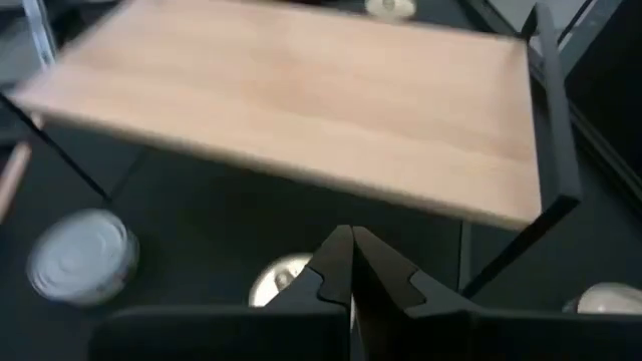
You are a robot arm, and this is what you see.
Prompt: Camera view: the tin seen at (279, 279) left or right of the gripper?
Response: left

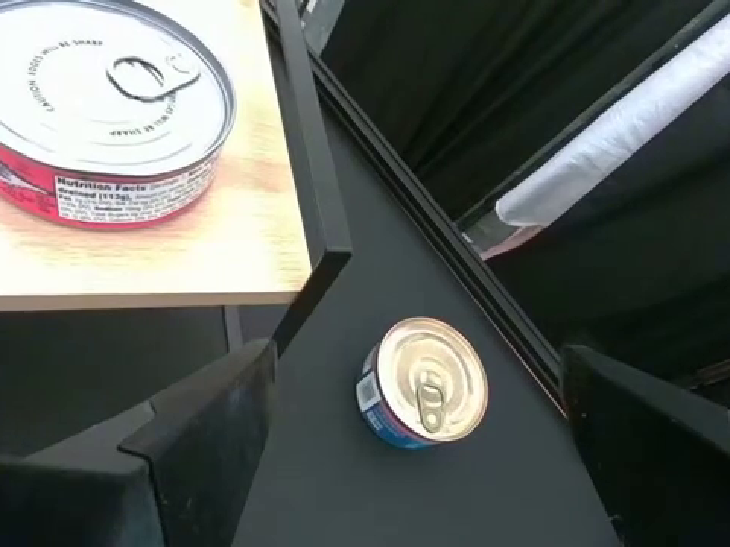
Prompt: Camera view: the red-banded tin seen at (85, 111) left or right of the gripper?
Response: left

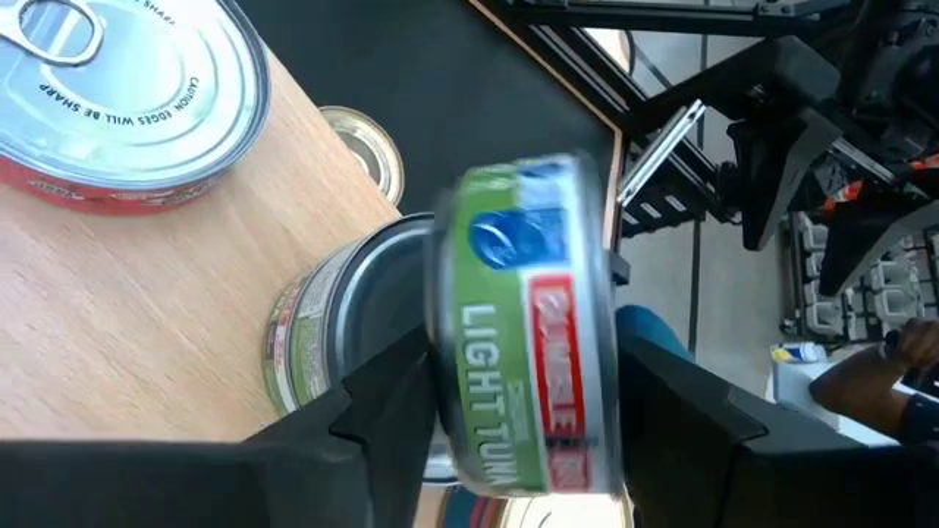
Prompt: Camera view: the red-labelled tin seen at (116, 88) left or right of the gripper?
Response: left

